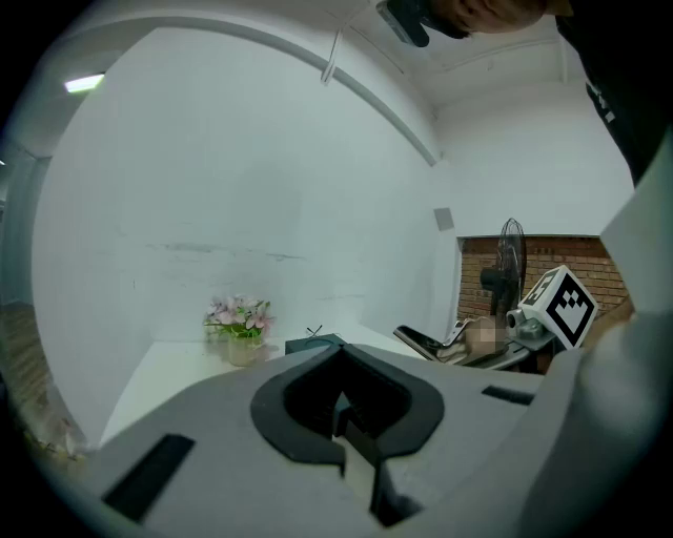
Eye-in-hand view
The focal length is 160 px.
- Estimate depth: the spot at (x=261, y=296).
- 19.8 inches
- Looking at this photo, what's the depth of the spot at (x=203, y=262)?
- 15.4 inches
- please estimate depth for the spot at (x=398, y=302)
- 38.3 inches
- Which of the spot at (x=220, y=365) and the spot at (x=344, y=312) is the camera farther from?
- The spot at (x=344, y=312)
